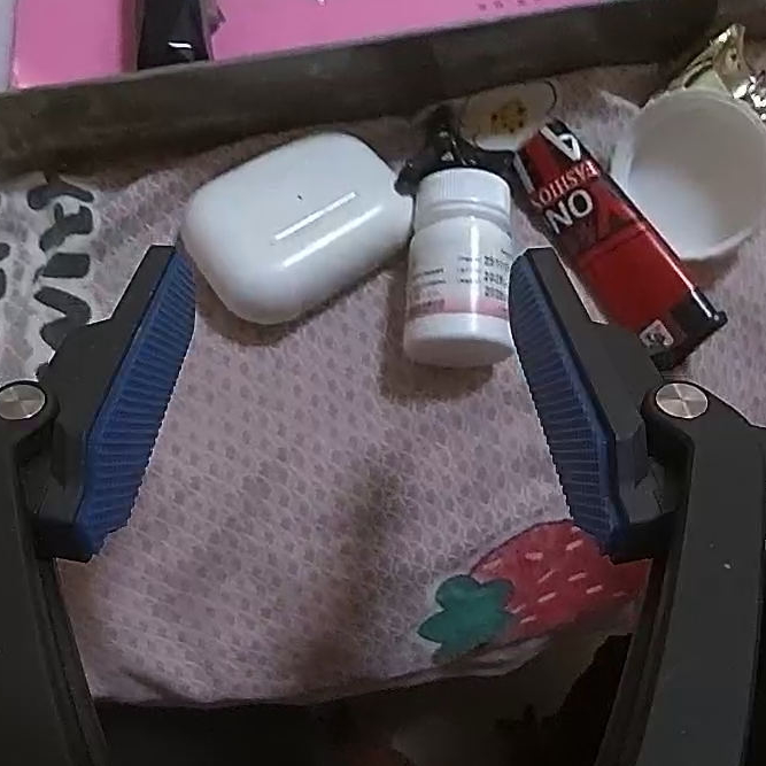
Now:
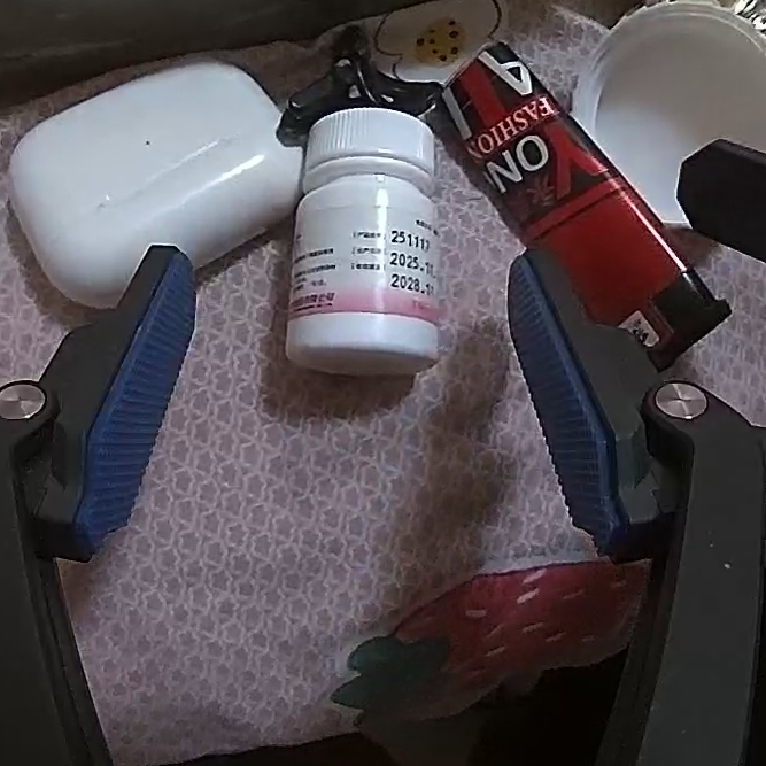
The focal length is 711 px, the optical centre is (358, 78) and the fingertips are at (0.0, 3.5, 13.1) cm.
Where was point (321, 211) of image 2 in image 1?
[431, 242]
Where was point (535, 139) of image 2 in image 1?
[583, 193]
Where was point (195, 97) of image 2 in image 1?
[329, 160]
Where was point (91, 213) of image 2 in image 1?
[261, 248]
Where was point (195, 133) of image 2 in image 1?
[333, 188]
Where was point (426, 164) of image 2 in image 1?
[505, 209]
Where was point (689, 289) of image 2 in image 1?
[699, 307]
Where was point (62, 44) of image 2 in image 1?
[218, 114]
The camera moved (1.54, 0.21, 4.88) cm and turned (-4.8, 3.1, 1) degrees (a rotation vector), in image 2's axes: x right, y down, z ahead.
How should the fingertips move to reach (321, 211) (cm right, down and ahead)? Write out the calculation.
Match in image 1: (431, 242)
Lens distortion: small
With the camera's turn undone = (431, 242) rotated by (4.8, -3.1, -1) degrees = (394, 179)
Shift in x = 394 − 321 = 73 px
Pixels from centre = 394 − 358 = 36 px
Depth = (focal length × move right − pixels from centre × move ahead) ÷ shift = (711 × 1.54 − 36 × 4.88) ÷ 73 = (1094.94 − 175.68) ÷ 73 = 919.26 ÷ 73 = 12.6 cm
Right of the camera = (x − centre x) × depth ÷ focal length = (321 − 358) × 12.6 ÷ 711 = -0.7 cm
Down from the camera = (y − centre y) × depth ÷ focal length = (211 − 78) × 12.6 ÷ 711 = 2.4 cm
From the fingertips = (right, down, depth) − fingertips = (-0.7, 2.4, 12.6) − (0.0, 3.5, 13.1) = (-0.7, -1.1, -0.5) cm
Between the fingers? maybe
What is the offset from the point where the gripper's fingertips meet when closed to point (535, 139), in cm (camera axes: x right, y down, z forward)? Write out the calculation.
Match in image 1: (583, 193)
Lens distortion: too large to triangulate
Estimated depth ≈ 14.6 cm
Right of the camera = (x − centre x) × depth ÷ focal length = (535 − 358) × 14.6 ÷ 711 = 3.6 cm
Down from the camera = (y − centre y) × depth ÷ focal length = (139 − 78) × 14.6 ÷ 711 = 1.3 cm
From the fingertips = (right, down, depth) − fingertips = (3.6, 1.3, 14.6) − (0.0, 3.5, 13.1) = (3.6, -2.2, 1.5) cm
Between the fingers? no
